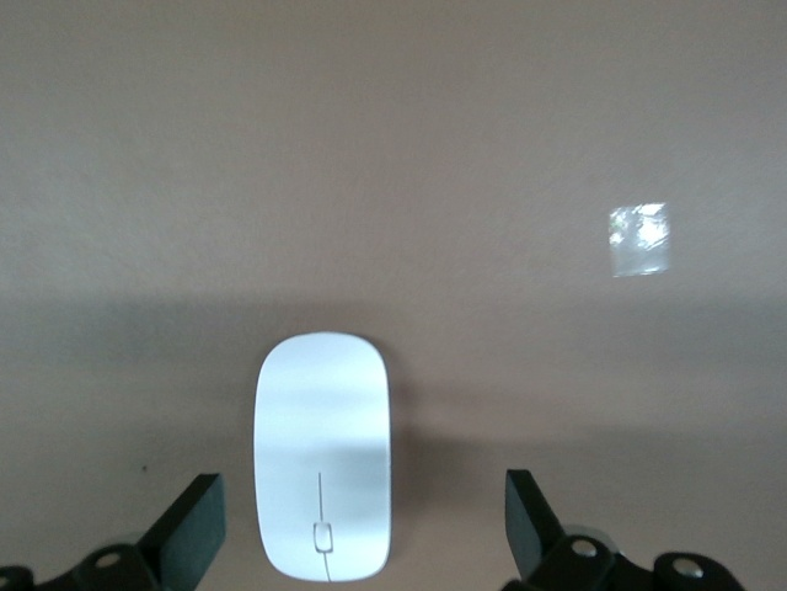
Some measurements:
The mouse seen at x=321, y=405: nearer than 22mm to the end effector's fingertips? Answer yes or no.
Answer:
no
